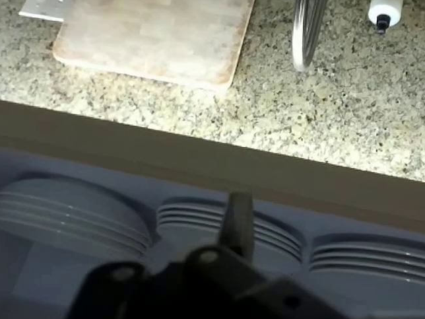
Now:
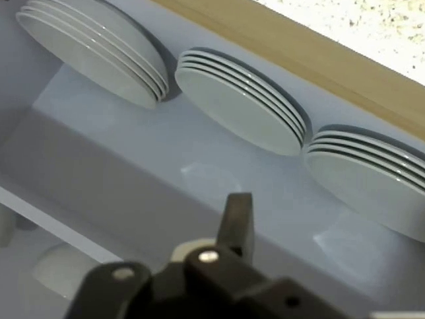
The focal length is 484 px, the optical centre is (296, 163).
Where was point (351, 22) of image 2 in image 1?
[308, 119]
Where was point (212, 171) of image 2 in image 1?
hidden
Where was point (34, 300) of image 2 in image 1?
out of view
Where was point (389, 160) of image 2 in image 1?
[390, 262]
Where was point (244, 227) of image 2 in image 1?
on the gripper
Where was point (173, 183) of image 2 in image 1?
out of view
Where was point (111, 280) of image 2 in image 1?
on the gripper
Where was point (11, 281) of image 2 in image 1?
out of view
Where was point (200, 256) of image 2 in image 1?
on the gripper
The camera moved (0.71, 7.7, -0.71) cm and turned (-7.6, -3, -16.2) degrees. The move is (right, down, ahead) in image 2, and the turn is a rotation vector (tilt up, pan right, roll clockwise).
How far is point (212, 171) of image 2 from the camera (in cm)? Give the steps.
Match in image 1: hidden, so can't triangulate
Estimated depth ≈ 84.2 cm
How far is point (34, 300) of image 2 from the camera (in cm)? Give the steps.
Match in image 1: out of view, so can't triangulate
Estimated depth ≈ 78.6 cm
